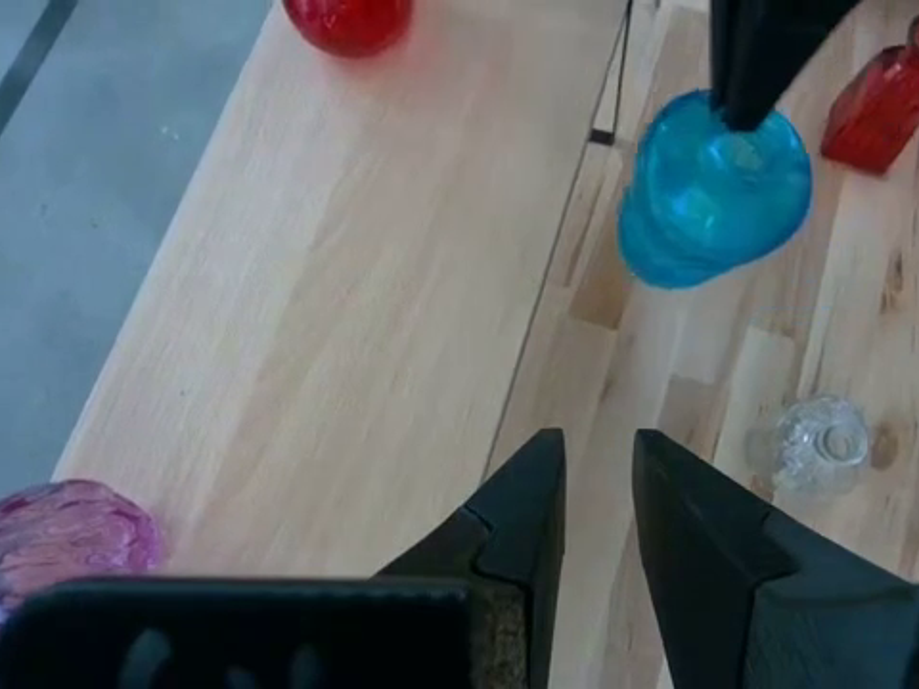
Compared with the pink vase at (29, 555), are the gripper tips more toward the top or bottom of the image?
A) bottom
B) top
B) top
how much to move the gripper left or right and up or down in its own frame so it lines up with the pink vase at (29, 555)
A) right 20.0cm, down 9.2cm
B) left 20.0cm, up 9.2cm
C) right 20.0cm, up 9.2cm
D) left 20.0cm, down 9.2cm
D) left 20.0cm, down 9.2cm
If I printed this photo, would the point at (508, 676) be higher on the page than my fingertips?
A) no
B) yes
A) no
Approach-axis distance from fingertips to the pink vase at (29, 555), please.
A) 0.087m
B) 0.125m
A) 0.087m
